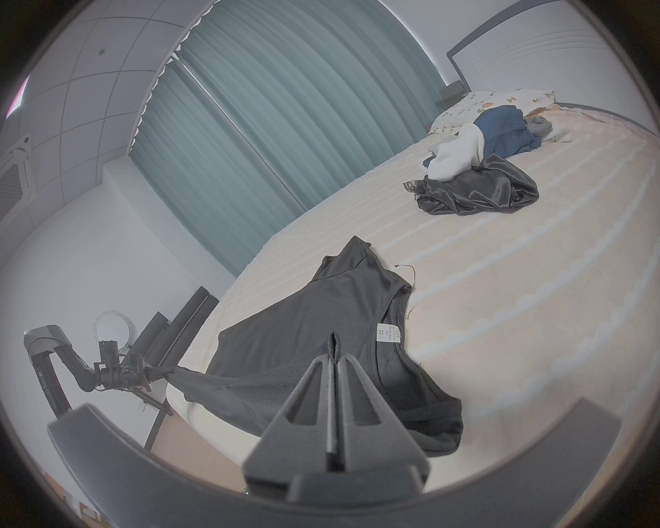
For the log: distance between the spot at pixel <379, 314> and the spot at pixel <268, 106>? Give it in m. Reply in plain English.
The spot at pixel <268, 106> lies at a distance from the spot at pixel <379, 314> of about 1.810 m.
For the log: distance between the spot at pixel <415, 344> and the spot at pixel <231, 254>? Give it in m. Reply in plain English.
The spot at pixel <231, 254> lies at a distance from the spot at pixel <415, 344> of about 2.550 m.
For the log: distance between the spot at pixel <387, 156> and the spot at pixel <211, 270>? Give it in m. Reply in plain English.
The spot at pixel <211, 270> lies at a distance from the spot at pixel <387, 156> of about 2.545 m.
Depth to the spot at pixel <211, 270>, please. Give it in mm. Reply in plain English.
The spot at pixel <211, 270> is at a depth of 2237 mm.
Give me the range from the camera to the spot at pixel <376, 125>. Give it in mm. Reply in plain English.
The range from the camera to the spot at pixel <376, 125> is 1207 mm.
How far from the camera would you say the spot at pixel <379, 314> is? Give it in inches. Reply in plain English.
Looking through the camera, the spot at pixel <379, 314> is about 9.3 in away.
